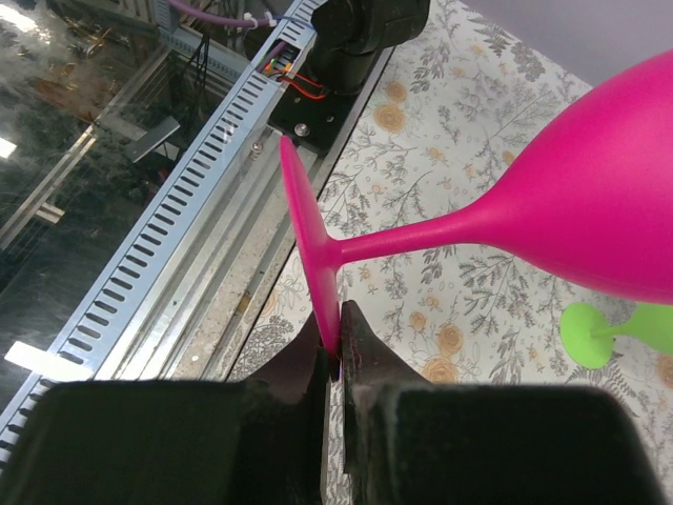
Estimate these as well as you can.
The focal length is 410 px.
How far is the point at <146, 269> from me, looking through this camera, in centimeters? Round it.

35 cm

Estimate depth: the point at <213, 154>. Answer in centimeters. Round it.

40 cm

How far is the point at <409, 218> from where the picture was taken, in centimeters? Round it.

44 cm

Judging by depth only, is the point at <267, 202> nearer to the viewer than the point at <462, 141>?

yes

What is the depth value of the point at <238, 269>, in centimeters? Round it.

37 cm

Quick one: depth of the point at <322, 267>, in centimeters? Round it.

11 cm

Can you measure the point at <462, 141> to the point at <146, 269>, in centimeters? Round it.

38 cm

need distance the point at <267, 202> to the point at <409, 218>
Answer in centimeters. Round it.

15 cm

